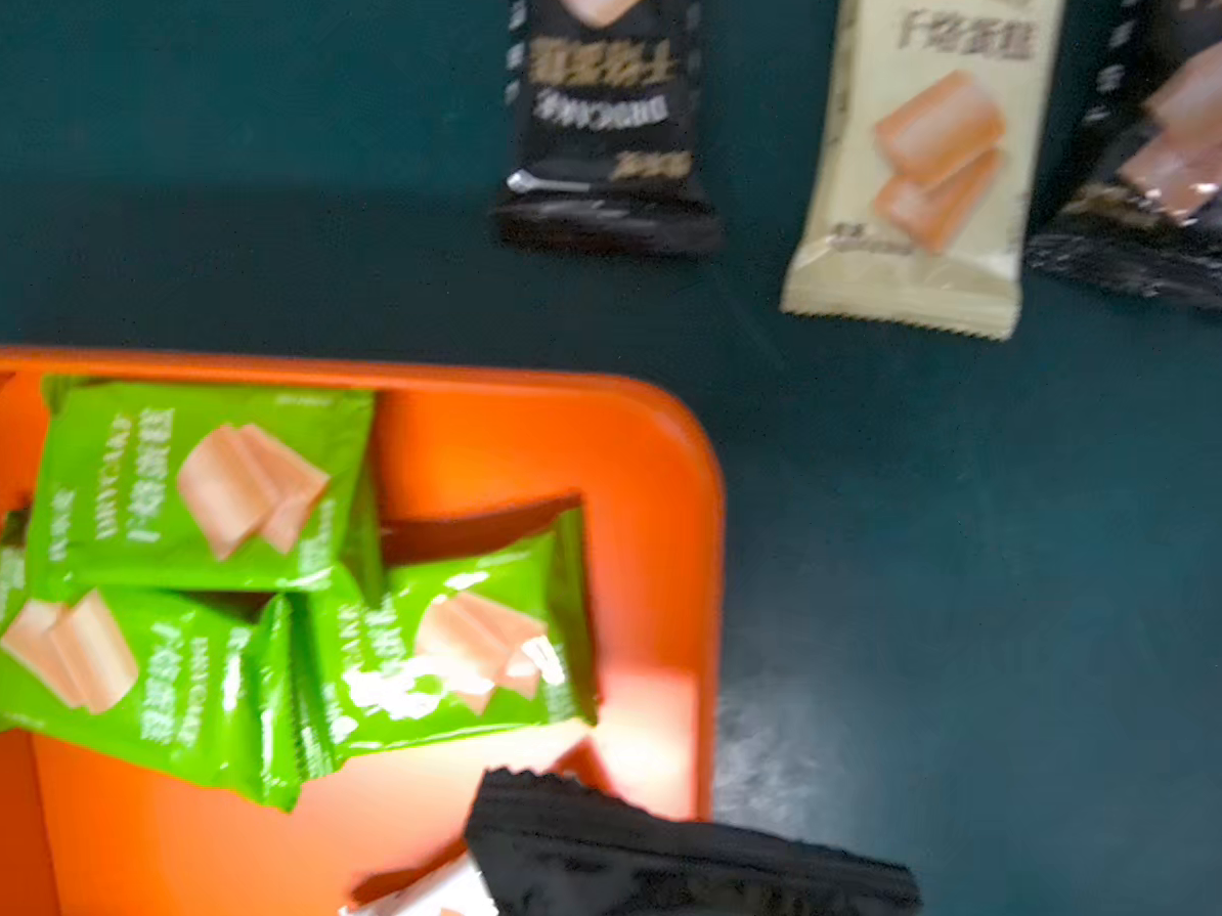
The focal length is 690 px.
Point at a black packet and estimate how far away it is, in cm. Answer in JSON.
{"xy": [601, 190], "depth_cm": 15.9}
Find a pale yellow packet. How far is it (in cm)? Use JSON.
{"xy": [949, 24], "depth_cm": 15.0}
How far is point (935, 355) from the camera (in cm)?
17.7
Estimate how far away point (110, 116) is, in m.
0.167
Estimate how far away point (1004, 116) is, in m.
0.154
